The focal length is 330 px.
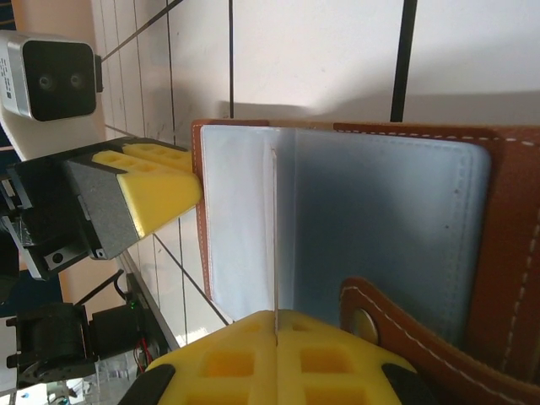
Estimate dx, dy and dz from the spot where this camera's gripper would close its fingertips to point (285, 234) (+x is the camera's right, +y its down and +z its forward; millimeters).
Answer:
(4, -24, 27)

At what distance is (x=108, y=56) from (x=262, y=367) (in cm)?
52.5

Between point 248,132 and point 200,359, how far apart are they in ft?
0.291

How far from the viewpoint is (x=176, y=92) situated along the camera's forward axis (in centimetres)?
23.7

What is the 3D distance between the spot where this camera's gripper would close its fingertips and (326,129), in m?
0.061

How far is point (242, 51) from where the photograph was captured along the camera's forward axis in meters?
0.153

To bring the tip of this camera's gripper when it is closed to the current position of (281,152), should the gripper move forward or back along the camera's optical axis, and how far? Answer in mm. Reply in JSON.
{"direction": "forward", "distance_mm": 24}

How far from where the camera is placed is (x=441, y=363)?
6.1 cm

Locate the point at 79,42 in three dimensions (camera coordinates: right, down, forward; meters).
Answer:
(-0.110, -0.094, 0.190)

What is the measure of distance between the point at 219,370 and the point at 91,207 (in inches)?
5.67

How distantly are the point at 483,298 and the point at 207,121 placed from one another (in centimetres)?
12.9

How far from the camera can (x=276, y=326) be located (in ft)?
0.258

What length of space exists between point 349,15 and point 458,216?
0.223 ft

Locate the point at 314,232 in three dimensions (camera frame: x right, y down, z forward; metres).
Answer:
(0.014, 0.009, 0.108)

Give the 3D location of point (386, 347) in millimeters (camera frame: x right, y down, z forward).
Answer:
(26, 31, 72)

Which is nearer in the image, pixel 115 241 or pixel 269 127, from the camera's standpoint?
pixel 269 127

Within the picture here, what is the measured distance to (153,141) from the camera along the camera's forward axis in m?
0.222

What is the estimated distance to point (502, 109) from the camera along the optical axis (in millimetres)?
68

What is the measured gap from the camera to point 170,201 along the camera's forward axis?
0.560ft

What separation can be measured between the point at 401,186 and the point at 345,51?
0.050 metres

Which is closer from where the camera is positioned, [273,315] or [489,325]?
[489,325]

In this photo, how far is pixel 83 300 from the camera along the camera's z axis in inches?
18.94

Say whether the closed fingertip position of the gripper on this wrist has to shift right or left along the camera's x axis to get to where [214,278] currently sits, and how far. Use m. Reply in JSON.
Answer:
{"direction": "left", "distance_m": 0.031}

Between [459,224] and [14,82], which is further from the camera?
[14,82]

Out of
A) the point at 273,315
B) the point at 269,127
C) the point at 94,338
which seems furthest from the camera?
the point at 94,338

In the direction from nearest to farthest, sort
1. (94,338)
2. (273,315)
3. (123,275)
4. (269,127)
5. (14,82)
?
(273,315) < (269,127) < (14,82) < (94,338) < (123,275)

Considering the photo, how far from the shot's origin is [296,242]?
11.8 centimetres
